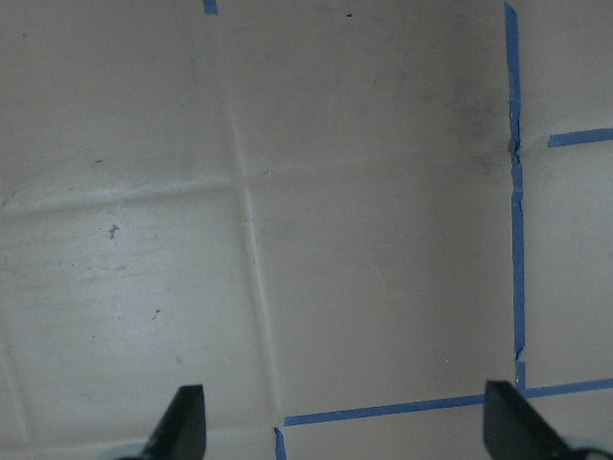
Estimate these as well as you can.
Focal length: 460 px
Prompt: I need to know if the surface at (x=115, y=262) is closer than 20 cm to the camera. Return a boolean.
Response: False

